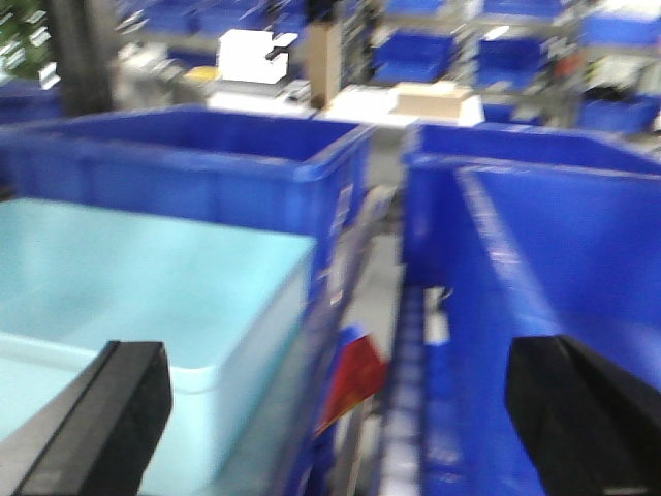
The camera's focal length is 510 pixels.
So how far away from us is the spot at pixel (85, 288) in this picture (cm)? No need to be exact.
56
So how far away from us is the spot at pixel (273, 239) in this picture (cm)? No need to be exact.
49
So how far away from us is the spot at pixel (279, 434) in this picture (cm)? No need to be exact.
36
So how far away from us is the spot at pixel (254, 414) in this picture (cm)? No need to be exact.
37
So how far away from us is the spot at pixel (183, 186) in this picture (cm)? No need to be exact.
52
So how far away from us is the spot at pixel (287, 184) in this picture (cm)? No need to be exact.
50
